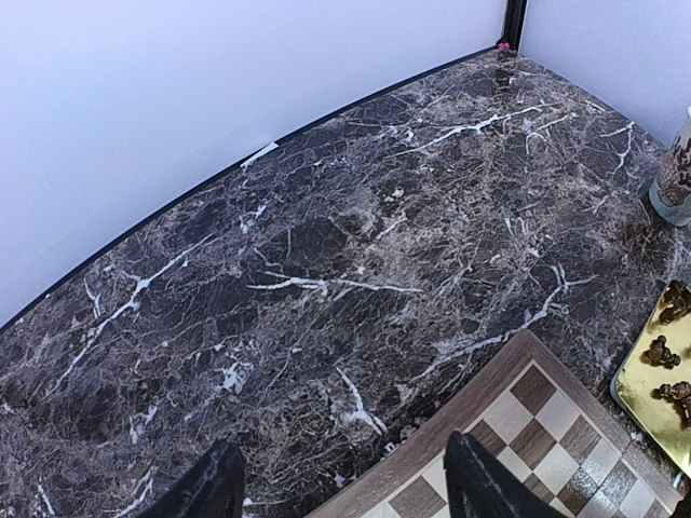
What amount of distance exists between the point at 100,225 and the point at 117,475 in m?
0.307

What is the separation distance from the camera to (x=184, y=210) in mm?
434

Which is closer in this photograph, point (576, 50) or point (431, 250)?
point (431, 250)

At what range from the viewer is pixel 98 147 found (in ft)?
1.161

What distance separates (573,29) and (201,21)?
0.659m

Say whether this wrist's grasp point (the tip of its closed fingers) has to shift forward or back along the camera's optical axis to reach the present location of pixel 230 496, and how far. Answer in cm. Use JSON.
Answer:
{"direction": "back", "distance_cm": 2.0}

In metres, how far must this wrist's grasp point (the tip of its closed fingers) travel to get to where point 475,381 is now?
0.199

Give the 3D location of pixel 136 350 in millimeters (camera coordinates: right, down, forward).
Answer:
(-206, 93, 338)

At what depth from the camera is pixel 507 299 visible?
327 mm

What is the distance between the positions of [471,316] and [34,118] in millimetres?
490

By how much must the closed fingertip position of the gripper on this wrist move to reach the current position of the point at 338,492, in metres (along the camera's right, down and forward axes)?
(-0.001, 0.129, 0.161)

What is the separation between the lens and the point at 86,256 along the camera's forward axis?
1.399ft

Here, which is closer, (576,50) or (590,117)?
(590,117)

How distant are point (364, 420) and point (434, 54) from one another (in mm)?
590

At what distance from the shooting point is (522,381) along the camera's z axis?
0.253 meters

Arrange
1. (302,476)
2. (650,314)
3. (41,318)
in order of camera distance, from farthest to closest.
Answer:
1. (41,318)
2. (650,314)
3. (302,476)

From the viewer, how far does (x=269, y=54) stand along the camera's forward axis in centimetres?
41.1

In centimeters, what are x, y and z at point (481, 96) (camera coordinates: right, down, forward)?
(22.4, -25.4, 50.8)

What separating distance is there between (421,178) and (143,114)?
1.102 feet

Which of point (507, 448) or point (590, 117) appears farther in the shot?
point (590, 117)

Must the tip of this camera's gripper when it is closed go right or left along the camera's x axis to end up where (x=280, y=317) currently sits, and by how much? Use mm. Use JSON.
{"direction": "left", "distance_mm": 55}

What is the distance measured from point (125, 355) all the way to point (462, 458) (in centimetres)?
36.3

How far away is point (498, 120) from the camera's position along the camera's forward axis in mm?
472

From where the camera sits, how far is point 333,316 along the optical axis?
13.36 inches

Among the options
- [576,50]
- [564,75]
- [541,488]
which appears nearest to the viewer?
[541,488]

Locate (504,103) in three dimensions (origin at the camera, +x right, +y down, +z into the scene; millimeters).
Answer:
(259, -242, 495)

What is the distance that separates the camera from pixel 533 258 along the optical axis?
34.7 centimetres
